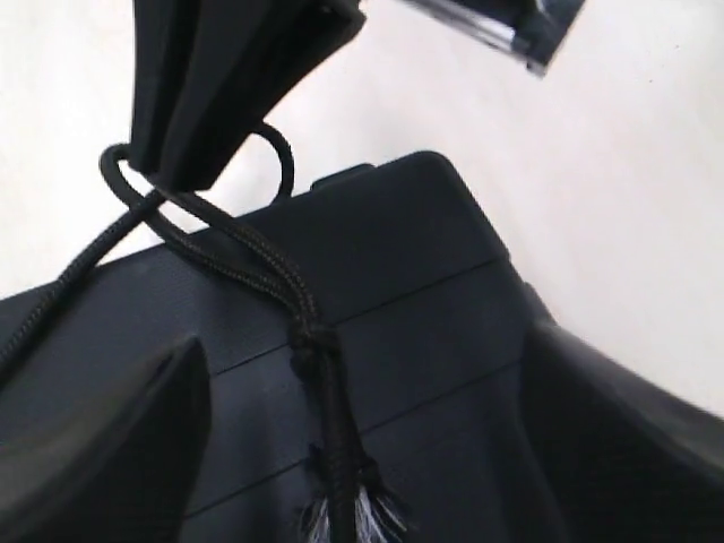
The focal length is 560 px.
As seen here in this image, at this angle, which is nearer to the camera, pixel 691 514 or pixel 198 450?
pixel 691 514

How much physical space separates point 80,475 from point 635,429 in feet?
0.24

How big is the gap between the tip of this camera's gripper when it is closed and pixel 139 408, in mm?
49

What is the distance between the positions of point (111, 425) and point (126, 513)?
1.4cm

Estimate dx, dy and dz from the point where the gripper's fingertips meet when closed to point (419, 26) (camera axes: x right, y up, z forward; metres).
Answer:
(0.029, 0.145, 0.167)

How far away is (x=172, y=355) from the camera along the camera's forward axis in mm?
102

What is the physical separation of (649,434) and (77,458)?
73mm

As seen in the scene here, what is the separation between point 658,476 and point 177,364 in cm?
7.8

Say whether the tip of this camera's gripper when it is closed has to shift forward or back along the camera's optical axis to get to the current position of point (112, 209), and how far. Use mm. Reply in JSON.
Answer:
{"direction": "forward", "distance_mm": 119}

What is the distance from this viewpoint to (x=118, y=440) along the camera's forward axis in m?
0.08

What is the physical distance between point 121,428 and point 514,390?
10.2 cm

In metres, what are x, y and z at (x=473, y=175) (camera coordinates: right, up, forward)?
(0.053, 0.033, 0.261)

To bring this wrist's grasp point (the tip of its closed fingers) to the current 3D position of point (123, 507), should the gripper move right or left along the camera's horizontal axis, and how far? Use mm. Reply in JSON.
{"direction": "left", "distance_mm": 36}

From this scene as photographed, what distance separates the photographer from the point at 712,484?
0.197ft

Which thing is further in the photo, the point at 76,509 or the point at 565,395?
the point at 565,395

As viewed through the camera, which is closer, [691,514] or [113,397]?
[691,514]

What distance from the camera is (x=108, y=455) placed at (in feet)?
0.25

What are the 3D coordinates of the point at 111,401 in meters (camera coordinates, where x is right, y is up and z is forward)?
(-0.038, -0.024, 0.086)

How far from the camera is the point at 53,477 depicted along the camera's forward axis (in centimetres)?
6.4

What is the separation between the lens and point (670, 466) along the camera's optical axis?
0.07 meters

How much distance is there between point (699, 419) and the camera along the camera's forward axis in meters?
0.08

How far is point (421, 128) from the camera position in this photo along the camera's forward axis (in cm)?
26.7

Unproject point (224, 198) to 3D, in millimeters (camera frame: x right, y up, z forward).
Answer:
(-60, 21, 248)

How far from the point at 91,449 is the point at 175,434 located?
3.0cm

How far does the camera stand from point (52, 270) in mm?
227
